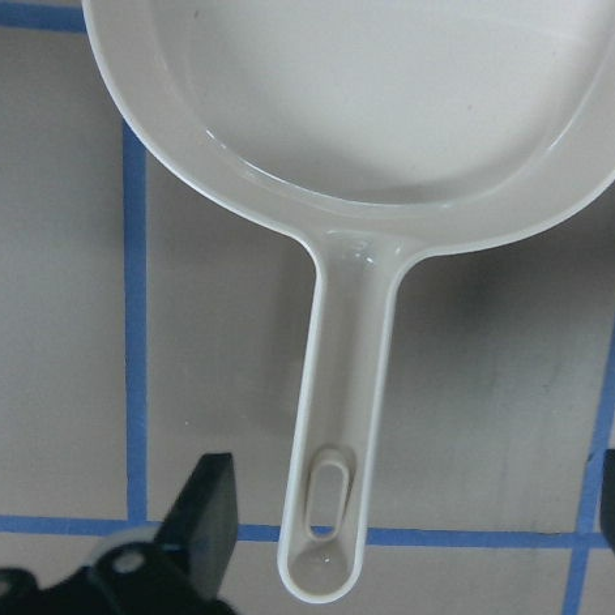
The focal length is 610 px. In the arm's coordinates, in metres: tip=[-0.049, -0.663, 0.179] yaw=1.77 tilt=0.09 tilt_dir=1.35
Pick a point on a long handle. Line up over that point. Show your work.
Long handle: at (361, 270)
Spot straight below the gripper: (378, 314)
Gap right in the picture ≈ -0.009 m
Gap up in the picture ≈ 0.030 m
Picture right, in the arm's axes = (cos(yaw), sin(yaw)) = (cos(1.77), sin(1.77)) = (-0.198, 0.980)
Picture up, in the arm's axes = (-sin(yaw), cos(yaw)) = (-0.980, -0.198)
Move = gap right * picture right + gap up * picture up = -0.009 * (-0.198, 0.980) + 0.030 * (-0.980, -0.198) = (-0.028, -0.015) m
Target = tip + move = (-0.049, -0.663) + (-0.028, -0.015) = (-0.077, -0.678) m
Length of the move = sqrt((-0.028)^2 + (-0.015)^2) = 0.032 m
Already lined up (within 0.02 m)? 0.032 >= 0.02, so no
